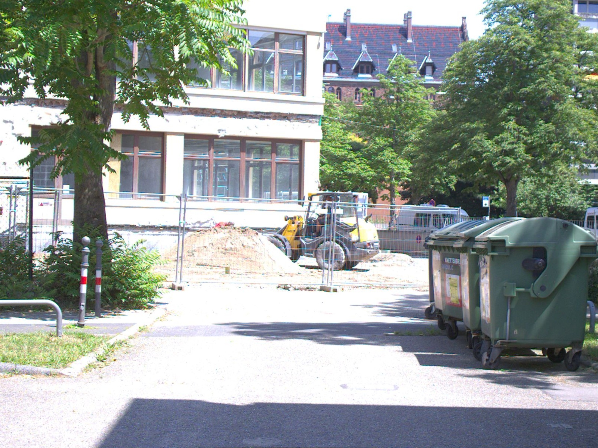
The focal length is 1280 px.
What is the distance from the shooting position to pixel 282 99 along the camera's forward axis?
162 ft

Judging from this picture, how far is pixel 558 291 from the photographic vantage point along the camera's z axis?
39.2 ft

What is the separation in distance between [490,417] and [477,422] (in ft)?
1.19

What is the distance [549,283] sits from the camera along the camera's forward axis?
12048 mm

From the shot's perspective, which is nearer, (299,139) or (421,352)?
(421,352)

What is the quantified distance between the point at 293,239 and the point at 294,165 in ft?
31.1

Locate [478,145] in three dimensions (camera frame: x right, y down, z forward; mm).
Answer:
(8113, -3515, 57839)

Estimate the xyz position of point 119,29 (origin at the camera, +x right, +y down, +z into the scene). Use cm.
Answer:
(-232, -251, 1653)

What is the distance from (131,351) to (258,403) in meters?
3.74

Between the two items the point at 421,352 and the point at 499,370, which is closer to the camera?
the point at 499,370

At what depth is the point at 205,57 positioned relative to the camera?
15.8 metres

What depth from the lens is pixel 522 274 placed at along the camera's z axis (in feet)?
39.6

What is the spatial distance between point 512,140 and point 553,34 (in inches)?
200

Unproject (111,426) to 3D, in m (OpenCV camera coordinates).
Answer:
(-1.25, 1.35, 8.52)

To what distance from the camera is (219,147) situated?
55067mm

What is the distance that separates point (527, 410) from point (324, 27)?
4145 centimetres

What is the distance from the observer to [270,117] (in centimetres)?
4927

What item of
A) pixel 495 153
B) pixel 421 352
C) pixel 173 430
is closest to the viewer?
pixel 173 430

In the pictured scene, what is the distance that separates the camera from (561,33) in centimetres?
5769

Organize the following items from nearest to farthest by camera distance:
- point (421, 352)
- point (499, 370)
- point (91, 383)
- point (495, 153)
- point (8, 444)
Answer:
1. point (8, 444)
2. point (91, 383)
3. point (499, 370)
4. point (421, 352)
5. point (495, 153)

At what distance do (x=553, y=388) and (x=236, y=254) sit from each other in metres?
27.1

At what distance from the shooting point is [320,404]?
32.0ft

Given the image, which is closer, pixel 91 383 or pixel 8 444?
pixel 8 444
